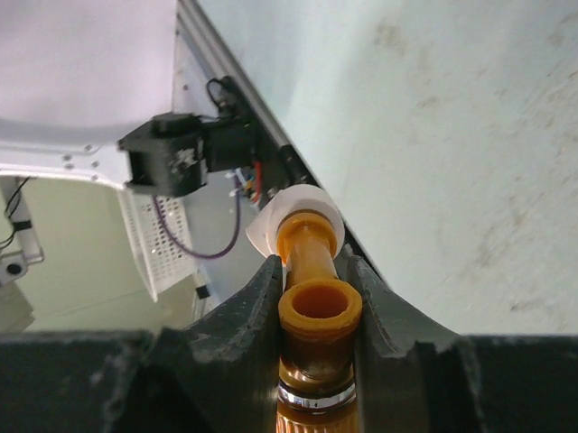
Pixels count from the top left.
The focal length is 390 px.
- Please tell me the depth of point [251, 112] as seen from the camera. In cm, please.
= 48.9
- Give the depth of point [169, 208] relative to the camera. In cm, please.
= 85.9
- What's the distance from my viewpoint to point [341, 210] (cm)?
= 38.7
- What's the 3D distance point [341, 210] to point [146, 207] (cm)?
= 77.6
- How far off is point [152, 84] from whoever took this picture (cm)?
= 75.3
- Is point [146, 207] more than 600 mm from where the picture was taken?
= yes
